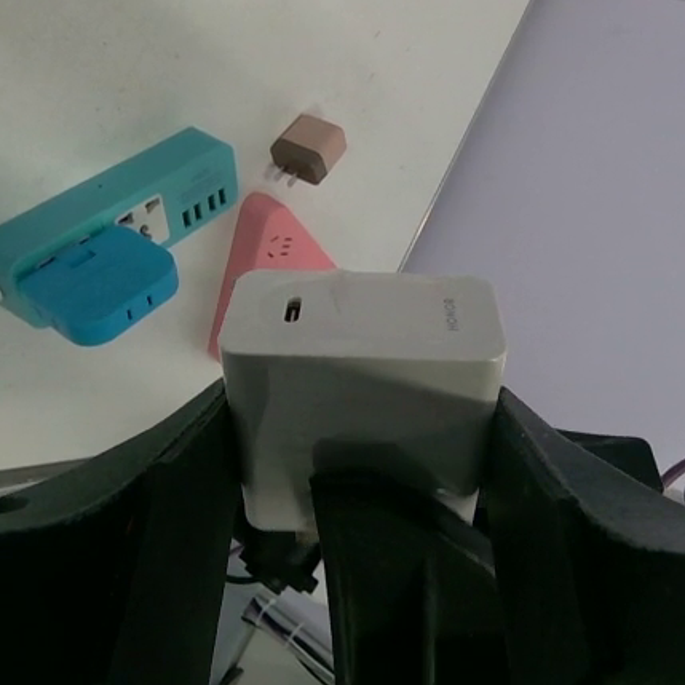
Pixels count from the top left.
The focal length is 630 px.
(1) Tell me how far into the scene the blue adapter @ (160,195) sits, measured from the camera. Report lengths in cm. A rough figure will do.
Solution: 37 centimetres
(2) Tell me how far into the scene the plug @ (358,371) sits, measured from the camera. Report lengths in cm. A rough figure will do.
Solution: 11 centimetres
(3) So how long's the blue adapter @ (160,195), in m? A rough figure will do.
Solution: 0.16 metres
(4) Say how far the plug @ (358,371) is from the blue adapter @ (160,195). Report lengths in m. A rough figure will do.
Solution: 0.30 metres
